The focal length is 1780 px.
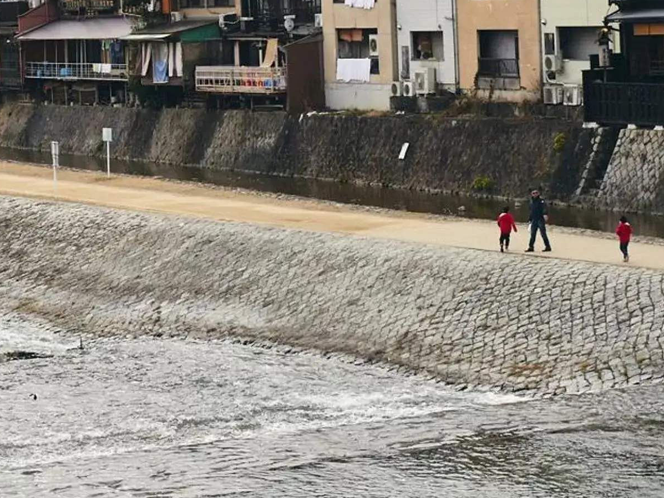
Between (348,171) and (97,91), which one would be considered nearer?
(348,171)

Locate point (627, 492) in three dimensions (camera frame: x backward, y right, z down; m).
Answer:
(-23.02, 3.67, 3.03)

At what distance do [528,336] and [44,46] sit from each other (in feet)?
135

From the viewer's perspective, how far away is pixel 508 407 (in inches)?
1080

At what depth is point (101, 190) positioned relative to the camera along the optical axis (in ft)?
154

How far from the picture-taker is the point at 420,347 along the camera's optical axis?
30773mm

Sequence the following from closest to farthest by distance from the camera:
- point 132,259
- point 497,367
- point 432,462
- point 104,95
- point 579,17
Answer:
point 432,462 < point 497,367 < point 132,259 < point 579,17 < point 104,95

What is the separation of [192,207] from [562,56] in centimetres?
1232

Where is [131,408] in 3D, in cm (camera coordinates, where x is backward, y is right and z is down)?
(-2821, -318, 253)

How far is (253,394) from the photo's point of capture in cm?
2887

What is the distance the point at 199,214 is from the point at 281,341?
28.8 feet

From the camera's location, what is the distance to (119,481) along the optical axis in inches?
956

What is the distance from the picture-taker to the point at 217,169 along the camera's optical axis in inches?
2162

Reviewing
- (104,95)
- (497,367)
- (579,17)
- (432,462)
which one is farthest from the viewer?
(104,95)

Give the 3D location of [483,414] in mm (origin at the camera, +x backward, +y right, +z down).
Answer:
(-27077, 2241, 2450)

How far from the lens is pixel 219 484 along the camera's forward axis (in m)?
24.0

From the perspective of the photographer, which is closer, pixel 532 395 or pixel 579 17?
pixel 532 395

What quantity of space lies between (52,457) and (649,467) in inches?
326

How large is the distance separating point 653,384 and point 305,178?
2495 centimetres

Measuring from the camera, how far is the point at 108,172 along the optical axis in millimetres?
52765

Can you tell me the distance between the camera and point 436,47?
53.1 m

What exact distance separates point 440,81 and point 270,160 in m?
5.59

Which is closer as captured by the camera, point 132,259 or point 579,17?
point 132,259
